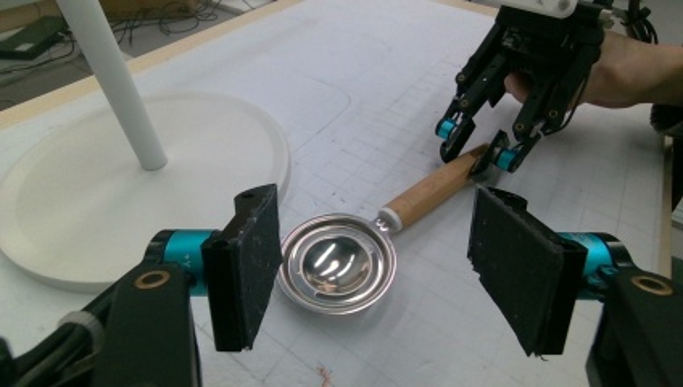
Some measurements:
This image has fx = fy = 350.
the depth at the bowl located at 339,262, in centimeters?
21.7
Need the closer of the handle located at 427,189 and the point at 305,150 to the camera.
handle located at 427,189
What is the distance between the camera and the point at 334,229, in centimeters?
23.3
